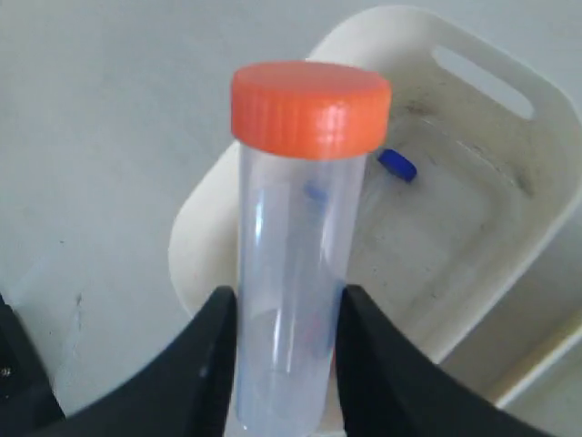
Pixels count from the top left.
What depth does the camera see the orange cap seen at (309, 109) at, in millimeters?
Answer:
80 millimeters from the camera.
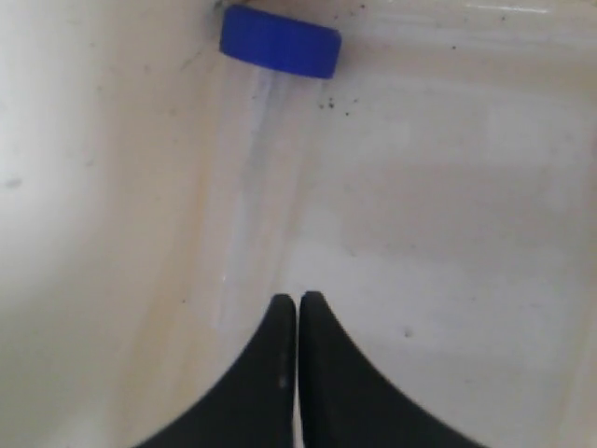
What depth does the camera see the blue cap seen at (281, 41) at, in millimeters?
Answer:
131 millimeters from the camera.
